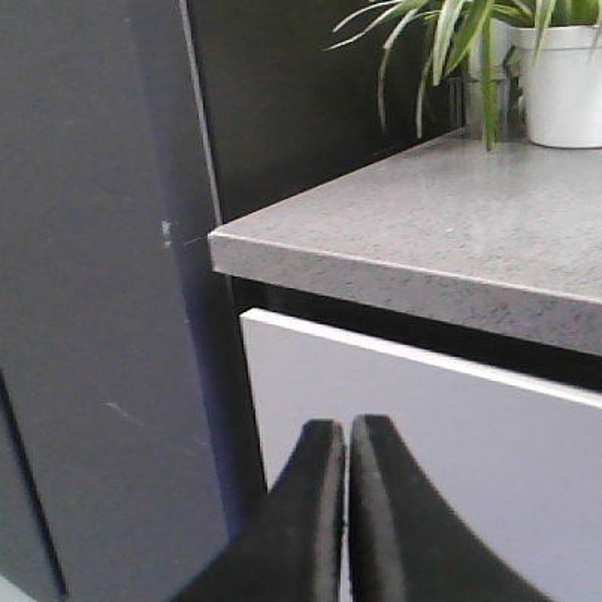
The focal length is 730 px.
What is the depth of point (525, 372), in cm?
52.3
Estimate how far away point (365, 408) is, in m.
0.61
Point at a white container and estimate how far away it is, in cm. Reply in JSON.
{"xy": [589, 94], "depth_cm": 78.7}
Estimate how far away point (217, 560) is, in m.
0.08
